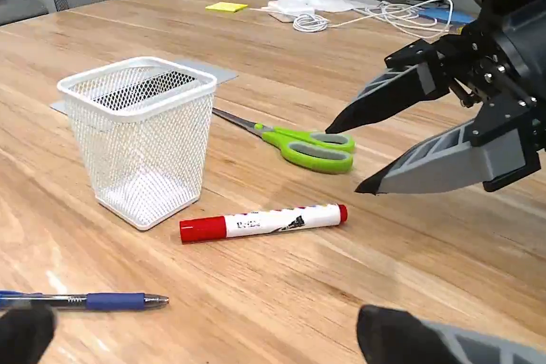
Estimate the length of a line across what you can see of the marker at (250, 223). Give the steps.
True size ~ 13.5 cm
Edges: (179, 232), (347, 212)
Size in the image = sqrt((347 - 179)**2 + (232 - 212)**2) = 169 px
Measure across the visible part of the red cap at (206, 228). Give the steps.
True size ~ 3.6 cm
Edges: (179, 232), (225, 226)
Size in the image = sqrt((225 - 179)**2 + (232 - 226)**2) = 46 px
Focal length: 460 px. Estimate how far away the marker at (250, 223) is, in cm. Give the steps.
Depth = focal length * true size / size in the image = 460 * 13.5 / 169 = 36.7 cm
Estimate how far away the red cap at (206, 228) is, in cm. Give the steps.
Depth = focal length * true size / size in the image = 460 * 3.6 / 46 = 36.0 cm
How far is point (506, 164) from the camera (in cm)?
23.5
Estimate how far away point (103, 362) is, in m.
0.271
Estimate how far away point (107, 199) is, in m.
0.388
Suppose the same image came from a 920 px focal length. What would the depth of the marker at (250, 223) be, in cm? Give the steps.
Depth = focal length * true size / size in the image = 920 * 13.5 / 169 = 73.5 cm
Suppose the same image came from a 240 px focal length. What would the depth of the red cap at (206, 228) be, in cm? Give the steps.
Depth = focal length * true size / size in the image = 240 * 3.6 / 46 = 18.8 cm
